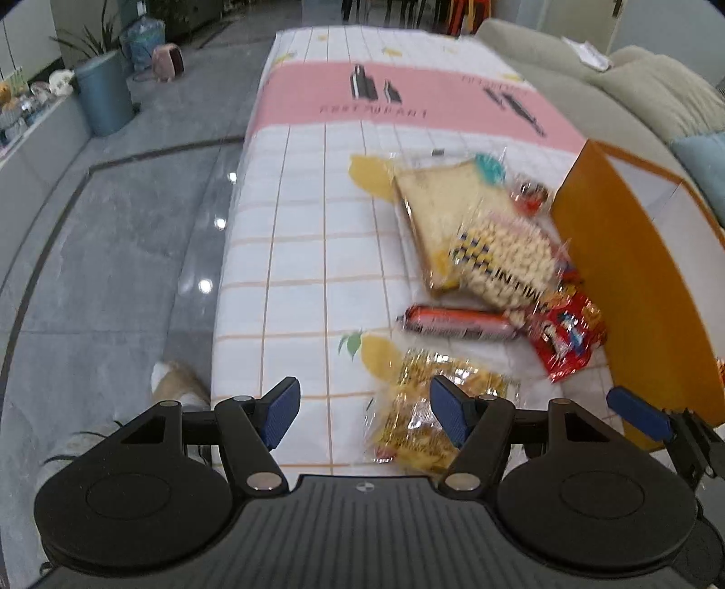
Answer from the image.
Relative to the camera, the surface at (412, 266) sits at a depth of 292 mm.
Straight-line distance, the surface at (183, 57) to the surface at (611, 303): 2765 mm.
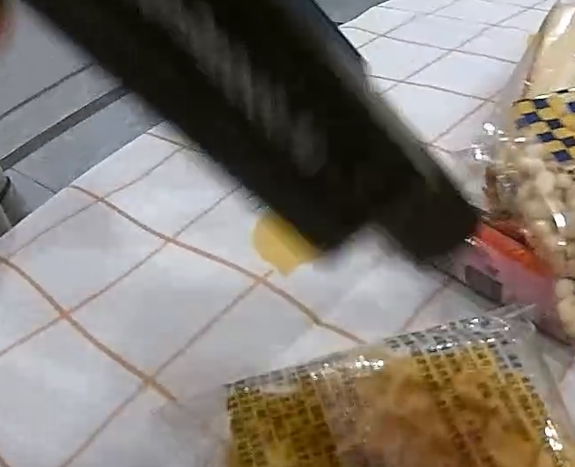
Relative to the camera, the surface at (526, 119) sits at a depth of 193 mm.
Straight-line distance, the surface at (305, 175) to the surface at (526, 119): 135 mm.
